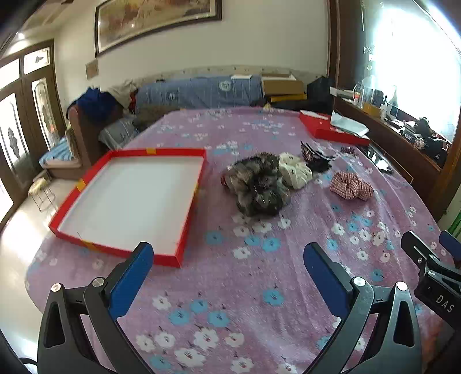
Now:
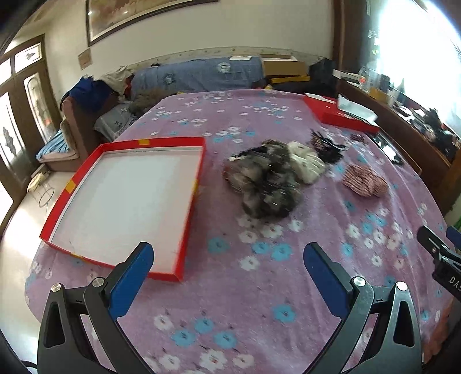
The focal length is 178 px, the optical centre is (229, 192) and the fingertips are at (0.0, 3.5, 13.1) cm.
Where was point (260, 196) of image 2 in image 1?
[252, 195]
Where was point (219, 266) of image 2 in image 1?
[215, 254]
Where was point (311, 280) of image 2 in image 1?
[305, 274]
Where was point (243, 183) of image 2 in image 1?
[238, 185]
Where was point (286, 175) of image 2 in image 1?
[274, 178]
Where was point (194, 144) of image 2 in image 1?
[196, 154]
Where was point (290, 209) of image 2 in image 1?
[279, 209]
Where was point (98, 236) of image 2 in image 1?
[107, 228]
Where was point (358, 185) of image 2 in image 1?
[343, 189]
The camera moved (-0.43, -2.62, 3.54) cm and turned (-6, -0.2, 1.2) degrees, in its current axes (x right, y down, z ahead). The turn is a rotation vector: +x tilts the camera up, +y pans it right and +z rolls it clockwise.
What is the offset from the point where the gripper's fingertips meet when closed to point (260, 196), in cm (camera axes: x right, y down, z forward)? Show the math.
Same point in image 1: (252, 195)
Lens distortion: small
Without the rotation = (252, 195) rotated by (6, 0.2, -1.2) degrees = (253, 176)
Shift in y = 176 - 196 = -20 px
Pixels from centre = 176 - 192 = -16 px
Depth = (focal length * move down - pixels from centre * move ahead) / shift = (178 * (-2.62) - (-16) * 3.54) / (-20) = (-466.36 - (-56.64)) / (-20) = -409.72 / (-20) = 20.5 cm
Right of the camera = (x - centre x) * depth / focal length = (260 - 229) * 20.5 / 178 = 3.6 cm
Down from the camera = (y - centre y) * depth / focal length = (196 - 192) * 20.5 / 178 = 0.5 cm
From the fingertips = (right, down, depth) - fingertips = (3.6, 0.5, 20.5) - (0.0, 3.5, 13.1) = (3.6, -3.0, 7.4) cm
Would the fingertips close on that exact spot? no
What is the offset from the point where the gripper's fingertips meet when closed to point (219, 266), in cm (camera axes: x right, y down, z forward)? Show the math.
Same point in image 1: (215, 254)
Lens distortion: small
Without the rotation = (215, 254) rotated by (6, 0.2, -1.2) degrees = (217, 234)
Shift in y = 234 - 266 = -32 px
Pixels from centre = 234 - 192 = 42 px
Depth = (focal length * move down - pixels from centre * move ahead) / shift = (178 * (-2.62) - 42 * 3.54) / (-32) = (-466.36 - 148.68) / (-32) = -615.04 / (-32) = 19.2 cm
Right of the camera: about -1.1 cm
Down from the camera: about 8.5 cm
From the fingertips = (right, down, depth) - fingertips = (-1.1, 8.5, 19.2) - (0.0, 3.5, 13.1) = (-1.1, 5.0, 6.1) cm
Would the fingertips close on that exact spot? no
